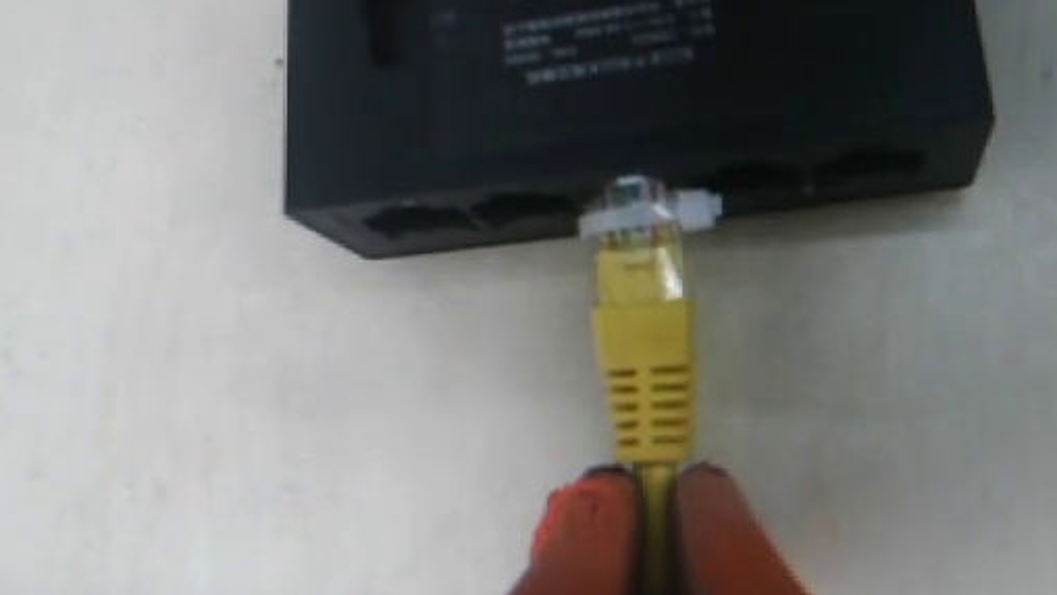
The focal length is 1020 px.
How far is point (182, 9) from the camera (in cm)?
15.9
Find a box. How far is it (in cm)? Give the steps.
Pixel: (627, 5)
Edge pixels: (288, 36), (978, 36)
Span in pixels = 978 − 288 = 690 px
Physical span ≈ 8.1 cm
Depth = focal length × physical span / span in pixels = 1020 × 8.1 / 690 = 12.0 cm
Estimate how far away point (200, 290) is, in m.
0.15
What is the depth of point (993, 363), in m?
0.13
